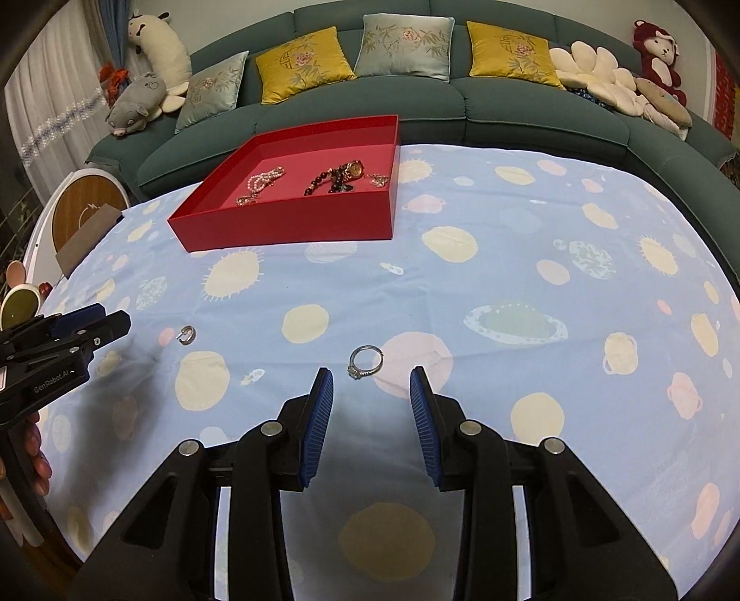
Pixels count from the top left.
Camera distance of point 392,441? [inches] 5.5
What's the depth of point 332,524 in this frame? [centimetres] 11.2
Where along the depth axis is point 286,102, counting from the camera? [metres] 0.850
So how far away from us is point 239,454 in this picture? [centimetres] 6.5
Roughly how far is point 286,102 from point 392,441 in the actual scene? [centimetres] 113.2
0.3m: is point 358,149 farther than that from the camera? yes
